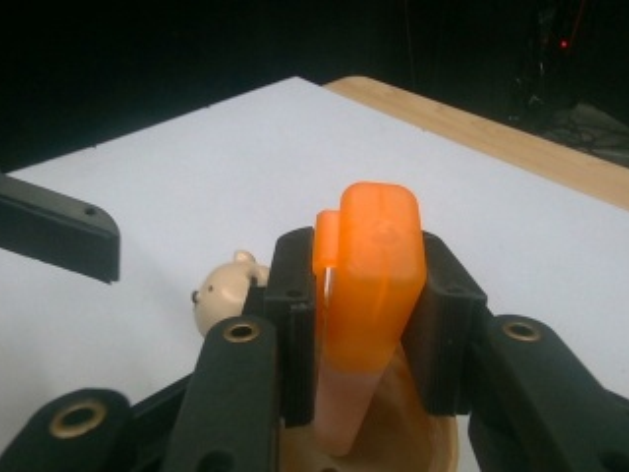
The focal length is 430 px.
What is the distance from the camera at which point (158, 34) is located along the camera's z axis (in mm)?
954

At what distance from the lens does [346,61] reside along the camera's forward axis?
1.378 m

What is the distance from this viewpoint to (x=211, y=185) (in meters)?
0.349

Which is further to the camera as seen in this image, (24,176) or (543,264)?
(24,176)

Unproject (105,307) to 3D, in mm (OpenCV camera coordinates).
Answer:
(-124, 43, 250)

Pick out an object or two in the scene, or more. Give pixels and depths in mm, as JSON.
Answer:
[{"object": "orange marker", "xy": [370, 286], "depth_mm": 79}]

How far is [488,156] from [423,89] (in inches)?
45.41

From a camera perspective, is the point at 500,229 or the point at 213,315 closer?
the point at 213,315

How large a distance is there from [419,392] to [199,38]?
1122 mm

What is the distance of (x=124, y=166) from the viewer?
0.378 m

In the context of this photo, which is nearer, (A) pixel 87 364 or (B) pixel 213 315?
(B) pixel 213 315

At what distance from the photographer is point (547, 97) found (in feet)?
5.852

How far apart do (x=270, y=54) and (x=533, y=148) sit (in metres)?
0.971

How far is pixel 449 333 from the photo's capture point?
7.5 centimetres

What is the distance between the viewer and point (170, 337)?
0.765 feet

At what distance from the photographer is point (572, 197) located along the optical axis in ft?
1.039

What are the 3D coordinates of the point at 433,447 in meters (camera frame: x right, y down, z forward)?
(0.026, 0.047, 0.095)

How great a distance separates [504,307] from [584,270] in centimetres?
6.4
